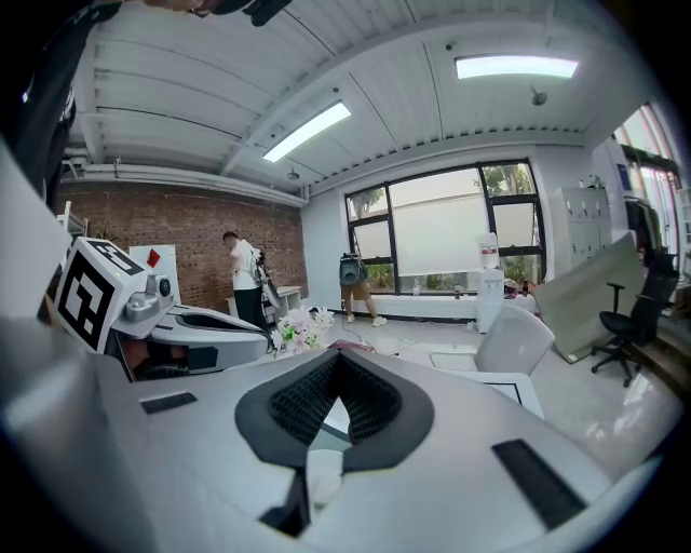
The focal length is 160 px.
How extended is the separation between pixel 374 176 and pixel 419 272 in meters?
1.991

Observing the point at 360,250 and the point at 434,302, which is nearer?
the point at 434,302

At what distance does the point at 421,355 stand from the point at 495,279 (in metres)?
1.365

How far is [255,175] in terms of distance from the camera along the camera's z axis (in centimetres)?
267.3

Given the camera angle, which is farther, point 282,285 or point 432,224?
point 282,285

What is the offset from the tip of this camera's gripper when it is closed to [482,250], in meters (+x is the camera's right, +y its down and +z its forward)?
(1.850, -0.351, 1.663)

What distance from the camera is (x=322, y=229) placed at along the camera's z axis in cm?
362.7

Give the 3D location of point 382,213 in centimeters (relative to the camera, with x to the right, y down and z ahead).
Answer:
(78.8, -118.2, 309.6)

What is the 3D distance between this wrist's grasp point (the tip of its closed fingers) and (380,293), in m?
3.277

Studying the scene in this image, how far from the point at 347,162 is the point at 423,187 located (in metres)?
1.489

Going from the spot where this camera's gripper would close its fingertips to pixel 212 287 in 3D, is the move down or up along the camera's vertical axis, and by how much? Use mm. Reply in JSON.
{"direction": "down", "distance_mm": 195}

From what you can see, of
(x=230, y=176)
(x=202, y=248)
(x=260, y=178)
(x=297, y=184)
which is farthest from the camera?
(x=297, y=184)

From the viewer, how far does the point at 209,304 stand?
2.155m

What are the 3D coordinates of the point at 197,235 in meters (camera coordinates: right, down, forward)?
(-2.283, -0.570, 2.010)

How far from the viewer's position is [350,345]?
0.560 meters

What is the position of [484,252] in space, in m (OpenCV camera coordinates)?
(1.853, -0.267, 1.742)

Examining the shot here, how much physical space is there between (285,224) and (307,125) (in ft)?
7.977

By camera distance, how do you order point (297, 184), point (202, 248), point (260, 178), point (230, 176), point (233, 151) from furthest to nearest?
1. point (297, 184)
2. point (260, 178)
3. point (230, 176)
4. point (202, 248)
5. point (233, 151)

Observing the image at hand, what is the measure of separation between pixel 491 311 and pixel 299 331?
2.461 metres

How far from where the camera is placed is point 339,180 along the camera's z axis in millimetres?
3076

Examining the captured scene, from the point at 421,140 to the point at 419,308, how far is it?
277.7 centimetres

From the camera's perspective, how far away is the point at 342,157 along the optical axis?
2.524 m

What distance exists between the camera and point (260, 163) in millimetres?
2339

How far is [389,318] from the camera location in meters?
2.911

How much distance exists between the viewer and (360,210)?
335.5cm

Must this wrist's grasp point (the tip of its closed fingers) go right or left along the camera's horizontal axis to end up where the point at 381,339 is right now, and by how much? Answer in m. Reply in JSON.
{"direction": "right", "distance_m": 0.566}
